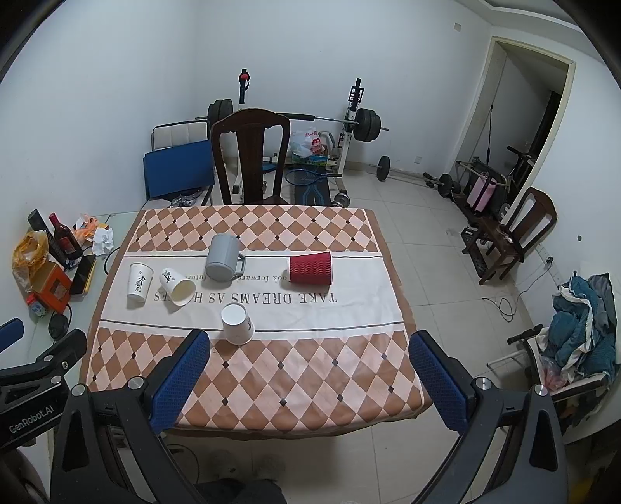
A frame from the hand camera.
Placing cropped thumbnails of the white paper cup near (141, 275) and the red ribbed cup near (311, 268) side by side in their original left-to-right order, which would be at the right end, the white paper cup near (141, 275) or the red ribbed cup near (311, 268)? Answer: the red ribbed cup
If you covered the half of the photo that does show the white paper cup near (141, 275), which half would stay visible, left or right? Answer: right
